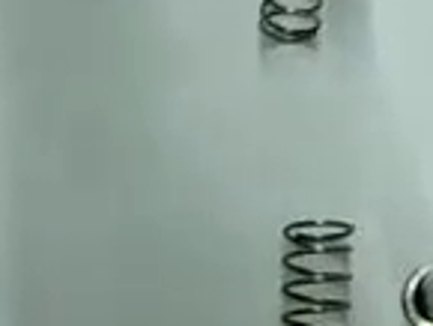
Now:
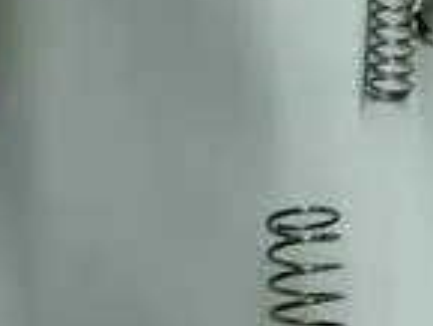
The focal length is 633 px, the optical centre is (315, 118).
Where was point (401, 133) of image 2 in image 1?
[311, 78]
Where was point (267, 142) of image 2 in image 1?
[155, 99]
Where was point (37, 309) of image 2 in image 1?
out of view
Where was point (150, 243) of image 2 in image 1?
[30, 225]
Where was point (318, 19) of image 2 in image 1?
out of view
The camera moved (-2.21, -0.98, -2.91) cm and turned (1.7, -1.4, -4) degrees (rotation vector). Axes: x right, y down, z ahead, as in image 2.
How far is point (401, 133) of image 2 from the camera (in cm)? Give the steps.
Same point in image 1: (311, 78)
Lens distortion: small
Corrected for the turn = (311, 78) rotated by (-1.7, 1.4, 4) degrees = (329, 97)
Disparity in x = 329 - 401 = -72 px
Pixels from centre = 329 - 315 = 14 px
Depth = (focal length * move right - pixels from centre * move ahead) / disparity = (633 * (-2.21) - 14 * (-2.91)) / (-72) = (-1398.93 - (-40.74)) / (-72) = -1358.19 / (-72) = 18.9 cm
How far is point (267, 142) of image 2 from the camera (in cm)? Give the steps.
Same point in image 1: (155, 99)
Lens distortion: small
Corrected for the turn = (155, 99) rotated by (-1.7, 1.4, 4) degrees = (172, 107)
Disparity in x = 172 - 267 = -95 px
Pixels from centre = 172 - 315 = -143 px
Depth = (focal length * move right - pixels from centre * move ahead) / disparity = (633 * (-2.21) - (-143) * (-2.91)) / (-95) = (-1398.93 - 416.13) / (-95) = -1815.06 / (-95) = 19.1 cm
